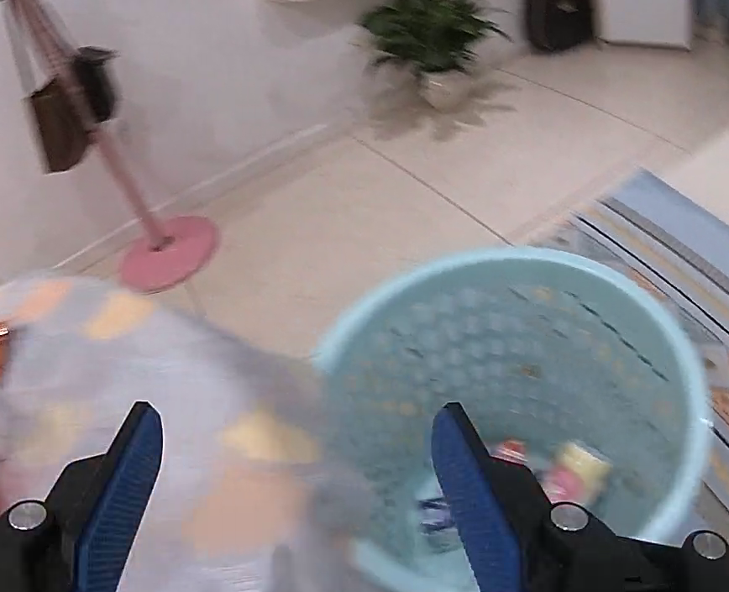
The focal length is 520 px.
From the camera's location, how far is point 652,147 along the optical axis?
1530 millimetres

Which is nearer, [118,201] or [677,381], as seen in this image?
[677,381]

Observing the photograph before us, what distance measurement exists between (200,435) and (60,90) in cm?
132.0

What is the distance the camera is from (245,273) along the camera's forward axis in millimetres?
1501

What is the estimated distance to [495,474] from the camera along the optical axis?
0.298 ft

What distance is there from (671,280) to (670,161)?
1084mm

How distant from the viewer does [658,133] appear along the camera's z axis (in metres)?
1.570

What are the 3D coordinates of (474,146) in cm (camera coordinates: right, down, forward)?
(38.9, -51.1, 171.5)

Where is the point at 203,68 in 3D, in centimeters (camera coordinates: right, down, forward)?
(-52.8, -77.4, 157.2)

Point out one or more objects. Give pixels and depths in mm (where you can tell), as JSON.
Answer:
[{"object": "plant", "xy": [429, 29], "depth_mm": 1641}, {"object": "patterned cloth", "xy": [169, 416]}, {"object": "pink coat stand", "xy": [160, 239], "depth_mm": 1624}, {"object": "light blue perforated basket", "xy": [521, 332], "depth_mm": 430}]

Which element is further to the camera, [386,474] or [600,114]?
[600,114]

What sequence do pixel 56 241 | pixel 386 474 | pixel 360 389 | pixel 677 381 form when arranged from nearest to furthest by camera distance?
pixel 677 381 < pixel 360 389 < pixel 386 474 < pixel 56 241

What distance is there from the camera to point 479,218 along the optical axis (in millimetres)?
1453

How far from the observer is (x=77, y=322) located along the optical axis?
31.5 cm

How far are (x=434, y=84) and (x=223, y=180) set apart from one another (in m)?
0.867

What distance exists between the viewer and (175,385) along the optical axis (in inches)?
10.28

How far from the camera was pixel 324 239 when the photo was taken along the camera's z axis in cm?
153.1
